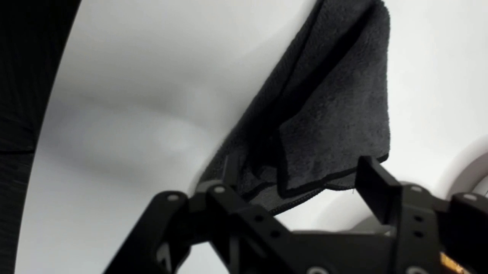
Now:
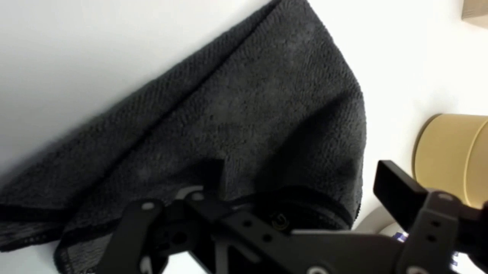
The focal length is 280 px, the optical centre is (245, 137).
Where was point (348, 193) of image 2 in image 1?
moved
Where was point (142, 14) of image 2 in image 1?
[290, 23]
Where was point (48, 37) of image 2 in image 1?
[241, 49]
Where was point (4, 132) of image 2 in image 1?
[223, 109]
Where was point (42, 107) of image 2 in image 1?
[240, 93]
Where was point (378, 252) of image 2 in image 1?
on the gripper
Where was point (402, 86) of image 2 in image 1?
out of view
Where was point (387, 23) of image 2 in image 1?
out of view
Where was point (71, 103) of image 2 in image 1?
[254, 88]
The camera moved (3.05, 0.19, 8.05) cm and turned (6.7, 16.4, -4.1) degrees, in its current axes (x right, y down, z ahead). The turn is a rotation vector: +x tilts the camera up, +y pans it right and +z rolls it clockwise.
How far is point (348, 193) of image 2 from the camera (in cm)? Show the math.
Match in image 1: it moved, so can't triangulate
Estimated depth ≈ 17.2 cm
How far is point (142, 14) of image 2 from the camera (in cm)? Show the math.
Match in image 1: (290, 23)
Lens distortion: small
Without the rotation = (290, 23) rotated by (-6.7, -16.4, 4.1) degrees = (216, 61)
Disparity in x = 216 − 142 = 74 px
Pixels from centre = 216 − 245 = -29 px
Depth = (focal length × move right − pixels from centre × move ahead) / disparity = (280 × 3.05 − (-29) × 8.05) / 74 = (854 − (-233.45)) / 74 = 1087.45 / 74 = 14.7 cm
